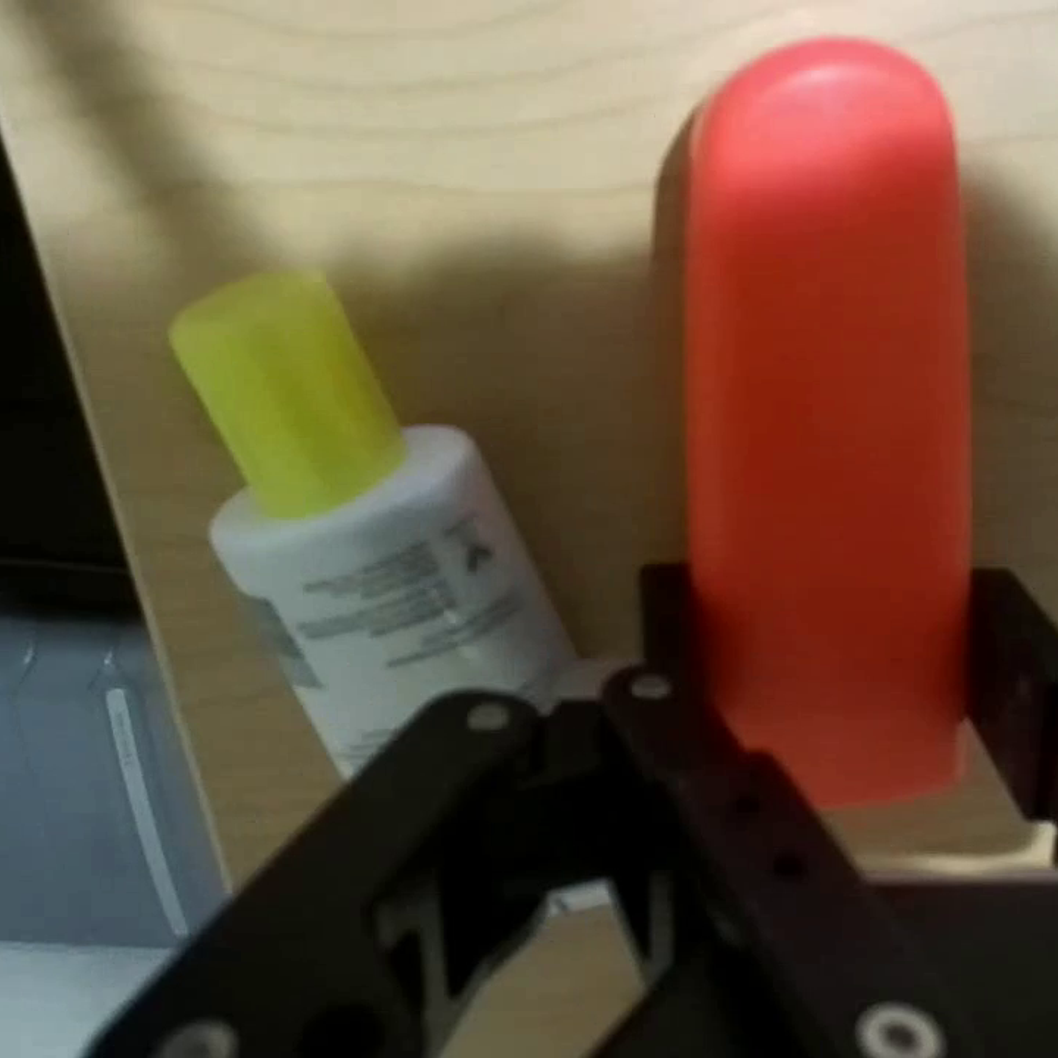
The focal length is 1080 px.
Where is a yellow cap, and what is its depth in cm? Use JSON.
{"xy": [269, 354], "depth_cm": 13.9}
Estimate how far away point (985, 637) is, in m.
0.157
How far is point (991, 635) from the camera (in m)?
0.154
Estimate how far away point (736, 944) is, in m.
0.083
